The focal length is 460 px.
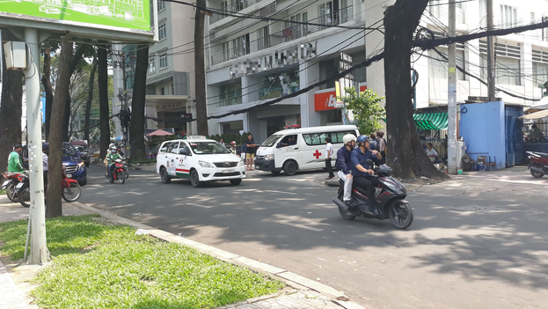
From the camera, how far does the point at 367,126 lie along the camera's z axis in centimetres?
1993

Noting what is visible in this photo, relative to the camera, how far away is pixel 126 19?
285 inches

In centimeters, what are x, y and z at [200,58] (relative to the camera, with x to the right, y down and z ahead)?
(-394, -518, 2472)

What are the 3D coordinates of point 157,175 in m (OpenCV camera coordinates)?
(-5.51, 1.00, 21.75)

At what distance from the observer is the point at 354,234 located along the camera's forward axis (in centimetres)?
753

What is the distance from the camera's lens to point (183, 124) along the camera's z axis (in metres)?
47.4

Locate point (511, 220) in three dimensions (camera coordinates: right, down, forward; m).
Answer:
(4.29, 1.19, 8.21)

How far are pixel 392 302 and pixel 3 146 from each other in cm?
1581

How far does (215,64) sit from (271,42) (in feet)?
25.8

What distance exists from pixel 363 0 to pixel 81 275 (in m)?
22.3

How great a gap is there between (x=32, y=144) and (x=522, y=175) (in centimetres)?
1455

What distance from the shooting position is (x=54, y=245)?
7.08m

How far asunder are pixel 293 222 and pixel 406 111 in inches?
290

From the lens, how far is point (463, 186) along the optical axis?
43.3 feet

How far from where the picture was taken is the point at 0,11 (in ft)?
19.4

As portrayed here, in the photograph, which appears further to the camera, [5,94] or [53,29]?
[5,94]

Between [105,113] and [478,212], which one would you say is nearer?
[478,212]

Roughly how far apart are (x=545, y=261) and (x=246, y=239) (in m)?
4.26

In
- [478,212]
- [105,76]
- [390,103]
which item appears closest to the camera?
[478,212]

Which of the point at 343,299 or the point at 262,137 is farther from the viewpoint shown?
the point at 262,137

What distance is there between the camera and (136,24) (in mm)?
7353

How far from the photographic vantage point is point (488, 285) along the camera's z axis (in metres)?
4.86

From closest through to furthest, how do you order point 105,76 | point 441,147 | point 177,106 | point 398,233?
point 398,233 < point 441,147 < point 105,76 < point 177,106
